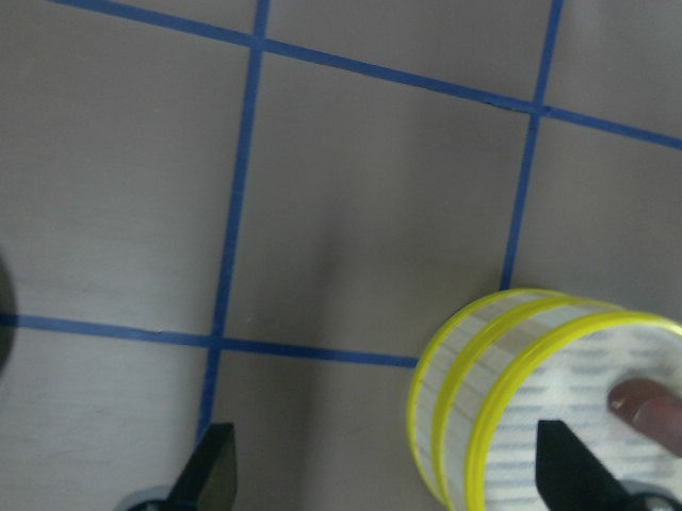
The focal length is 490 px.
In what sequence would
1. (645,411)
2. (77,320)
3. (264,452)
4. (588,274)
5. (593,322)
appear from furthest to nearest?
(588,274)
(264,452)
(77,320)
(645,411)
(593,322)

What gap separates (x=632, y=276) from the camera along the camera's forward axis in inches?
18.45

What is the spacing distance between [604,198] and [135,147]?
408 millimetres

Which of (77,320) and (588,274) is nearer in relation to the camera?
(77,320)

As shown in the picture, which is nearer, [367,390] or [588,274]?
[367,390]

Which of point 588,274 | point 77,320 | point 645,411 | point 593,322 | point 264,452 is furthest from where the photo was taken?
point 588,274

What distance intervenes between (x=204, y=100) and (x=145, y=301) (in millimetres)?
162

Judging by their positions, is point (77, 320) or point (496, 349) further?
point (77, 320)

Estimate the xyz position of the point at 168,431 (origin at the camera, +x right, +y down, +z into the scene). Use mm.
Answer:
(-141, 141, 392)

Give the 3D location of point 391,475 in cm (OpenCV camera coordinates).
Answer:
(4.0, 19.4, 43.3)

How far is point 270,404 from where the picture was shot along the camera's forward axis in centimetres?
40.7

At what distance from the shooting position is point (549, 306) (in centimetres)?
36.5

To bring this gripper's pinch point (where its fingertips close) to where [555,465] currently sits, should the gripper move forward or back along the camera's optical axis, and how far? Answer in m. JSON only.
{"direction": "back", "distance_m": 0.028}

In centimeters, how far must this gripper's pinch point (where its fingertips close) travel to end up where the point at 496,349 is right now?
20.0

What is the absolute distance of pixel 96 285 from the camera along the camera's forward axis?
373 mm

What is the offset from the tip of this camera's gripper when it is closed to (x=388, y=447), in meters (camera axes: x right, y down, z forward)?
(0.025, 0.110, 0.270)

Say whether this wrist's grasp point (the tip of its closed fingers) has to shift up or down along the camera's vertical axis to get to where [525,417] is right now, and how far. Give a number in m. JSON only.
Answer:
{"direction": "down", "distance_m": 0.060}

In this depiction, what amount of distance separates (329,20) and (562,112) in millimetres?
220

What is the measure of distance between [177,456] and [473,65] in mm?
407

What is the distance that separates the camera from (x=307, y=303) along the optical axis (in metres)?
0.41

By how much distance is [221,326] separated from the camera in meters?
0.39

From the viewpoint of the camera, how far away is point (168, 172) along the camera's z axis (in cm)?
37.8

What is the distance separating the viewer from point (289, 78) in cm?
39.1

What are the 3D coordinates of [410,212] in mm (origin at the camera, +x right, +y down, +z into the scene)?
(55, -36, 420)

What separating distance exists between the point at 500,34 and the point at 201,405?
1.310 ft

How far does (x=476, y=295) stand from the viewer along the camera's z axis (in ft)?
1.43

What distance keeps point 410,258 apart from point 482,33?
202 millimetres
